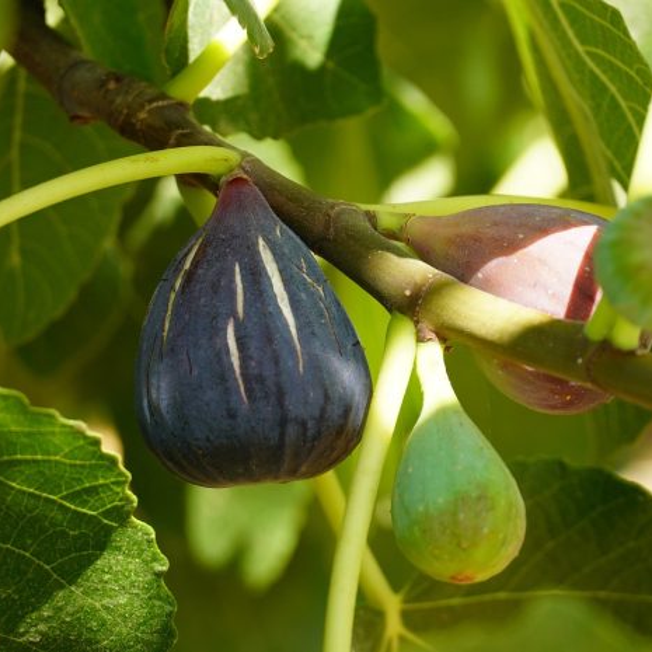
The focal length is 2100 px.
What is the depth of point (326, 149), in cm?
67.1
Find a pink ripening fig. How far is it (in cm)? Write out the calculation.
Position in the image: (522, 276)
Opposite edges: (483, 206), (586, 408)
Size in the image = sqrt((586 - 483)^2 + (408 - 206)^2) = 227 px
Physical size ≈ 4.6 cm
Distance = focal length * physical size / size in the image = 2100 * 4.6 / 227 = 42.6 cm
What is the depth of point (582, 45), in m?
0.51
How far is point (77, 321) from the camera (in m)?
0.68
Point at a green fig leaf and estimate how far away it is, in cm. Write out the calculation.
Position in the image: (48, 236)
Opposite edges: (25, 340), (42, 90)
Size in the image = sqrt((42 - 25)^2 + (340 - 90)^2) = 251 px
Physical size ≈ 7.5 cm
Distance = focal length * physical size / size in the image = 2100 * 7.5 / 251 = 62.7 cm
